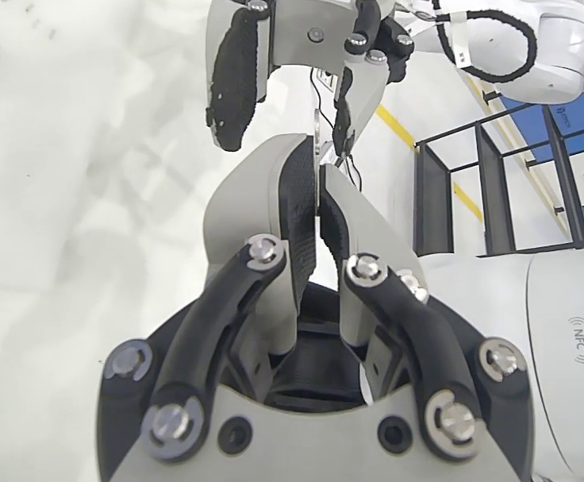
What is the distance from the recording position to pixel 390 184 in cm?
194.6

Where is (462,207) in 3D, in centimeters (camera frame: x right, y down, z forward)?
(121.4, -22.5, 261.0)

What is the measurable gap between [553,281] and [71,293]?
1.308 feet

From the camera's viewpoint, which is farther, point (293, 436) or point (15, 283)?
point (15, 283)

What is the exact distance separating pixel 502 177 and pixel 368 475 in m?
2.302

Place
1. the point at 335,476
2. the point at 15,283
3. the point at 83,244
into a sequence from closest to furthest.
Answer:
1. the point at 335,476
2. the point at 15,283
3. the point at 83,244

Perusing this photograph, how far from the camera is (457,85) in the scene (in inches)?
128.48

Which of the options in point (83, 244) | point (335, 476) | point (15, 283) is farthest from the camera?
point (83, 244)

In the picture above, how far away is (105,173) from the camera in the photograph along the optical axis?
0.246m

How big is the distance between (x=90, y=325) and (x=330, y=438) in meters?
0.211

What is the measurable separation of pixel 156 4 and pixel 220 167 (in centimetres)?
14.1

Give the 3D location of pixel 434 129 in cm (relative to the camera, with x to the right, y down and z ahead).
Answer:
(102.7, -78.9, 258.4)

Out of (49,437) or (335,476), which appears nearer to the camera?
(335,476)

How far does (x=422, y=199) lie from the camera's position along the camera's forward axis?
6.797ft

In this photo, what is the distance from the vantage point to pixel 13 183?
20.9cm

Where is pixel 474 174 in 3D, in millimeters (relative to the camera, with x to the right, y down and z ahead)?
(1497, -531, 2966)

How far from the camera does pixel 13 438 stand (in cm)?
20.4

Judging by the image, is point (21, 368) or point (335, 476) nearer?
point (335, 476)

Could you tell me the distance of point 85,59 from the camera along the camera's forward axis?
0.239 m

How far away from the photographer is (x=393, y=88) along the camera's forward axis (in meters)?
2.174

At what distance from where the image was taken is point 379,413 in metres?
0.067

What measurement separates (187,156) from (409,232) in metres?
1.838

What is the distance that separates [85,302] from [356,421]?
0.212 metres
